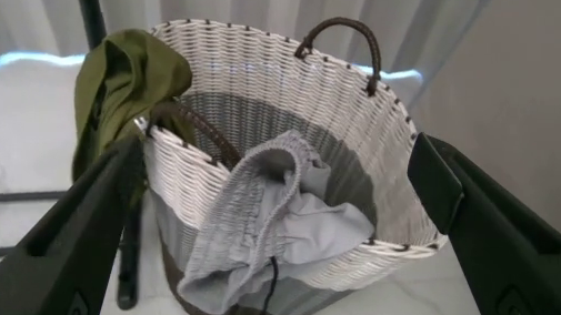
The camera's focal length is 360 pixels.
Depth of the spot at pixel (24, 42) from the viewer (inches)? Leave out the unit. 43.3
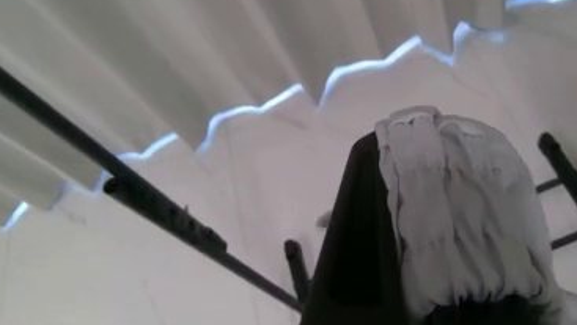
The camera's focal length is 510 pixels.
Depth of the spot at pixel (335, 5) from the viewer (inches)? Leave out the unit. 53.2
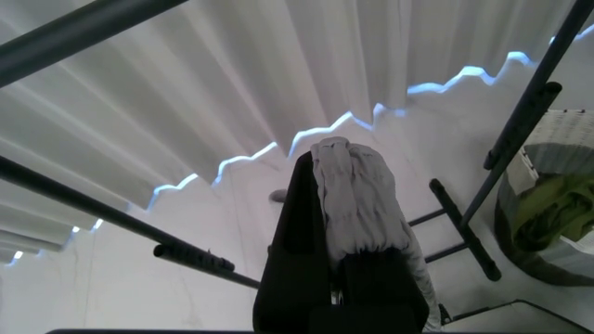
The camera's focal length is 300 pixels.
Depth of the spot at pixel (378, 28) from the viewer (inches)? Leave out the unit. 41.3
